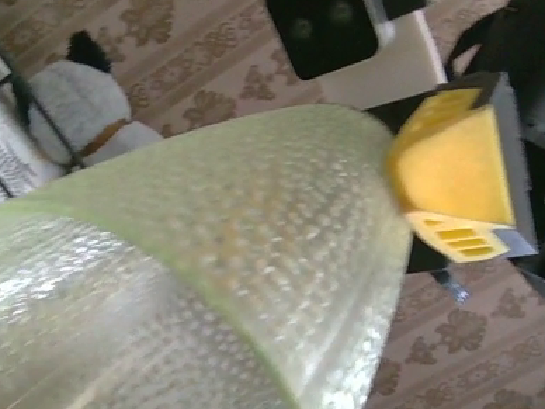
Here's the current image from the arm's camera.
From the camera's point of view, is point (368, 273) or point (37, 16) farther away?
point (37, 16)
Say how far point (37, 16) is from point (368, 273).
about 71.9 cm
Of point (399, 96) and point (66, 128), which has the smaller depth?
point (399, 96)
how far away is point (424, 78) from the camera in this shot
about 22.7 cm
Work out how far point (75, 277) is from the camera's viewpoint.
about 11.8 cm
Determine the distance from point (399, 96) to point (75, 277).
about 16.1 cm
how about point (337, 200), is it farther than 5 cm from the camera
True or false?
true
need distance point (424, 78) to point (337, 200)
about 13.6 cm
